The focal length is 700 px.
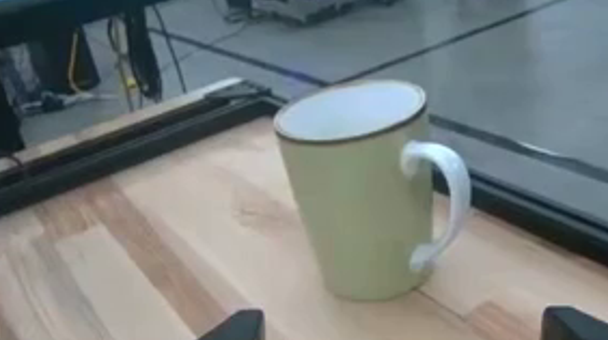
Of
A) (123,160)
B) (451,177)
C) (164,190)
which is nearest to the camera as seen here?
(451,177)

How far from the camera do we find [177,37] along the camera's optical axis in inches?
192.88

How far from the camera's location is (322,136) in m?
0.40

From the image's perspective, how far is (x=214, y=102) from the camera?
83.1 cm

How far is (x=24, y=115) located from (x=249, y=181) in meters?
3.42

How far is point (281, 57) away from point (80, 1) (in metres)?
2.95

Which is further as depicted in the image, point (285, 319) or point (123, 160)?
point (123, 160)

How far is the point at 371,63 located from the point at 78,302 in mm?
3155

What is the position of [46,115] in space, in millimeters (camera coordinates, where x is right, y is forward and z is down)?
(-1332, 3721, -280)

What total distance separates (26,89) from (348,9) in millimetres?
2067

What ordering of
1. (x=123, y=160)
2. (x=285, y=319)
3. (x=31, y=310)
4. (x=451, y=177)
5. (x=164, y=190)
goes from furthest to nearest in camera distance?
(x=123, y=160) > (x=164, y=190) > (x=31, y=310) > (x=285, y=319) > (x=451, y=177)

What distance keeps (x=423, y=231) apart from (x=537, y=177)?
6.364ft

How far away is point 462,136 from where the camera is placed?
2.64 metres

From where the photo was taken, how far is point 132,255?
0.57 metres

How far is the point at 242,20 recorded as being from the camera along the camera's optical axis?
4.99 metres

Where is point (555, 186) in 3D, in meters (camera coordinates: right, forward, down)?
(0.789, 2.166, 0.052)

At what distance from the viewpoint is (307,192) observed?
0.42 m

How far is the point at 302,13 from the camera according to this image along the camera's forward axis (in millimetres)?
4499

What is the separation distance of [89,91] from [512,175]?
234.9 centimetres

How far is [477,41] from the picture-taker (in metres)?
3.64

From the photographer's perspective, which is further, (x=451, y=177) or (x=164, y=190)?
(x=164, y=190)

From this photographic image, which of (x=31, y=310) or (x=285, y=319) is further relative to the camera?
(x=31, y=310)

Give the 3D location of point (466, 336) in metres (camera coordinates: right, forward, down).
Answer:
(0.094, 0.395, 0.096)
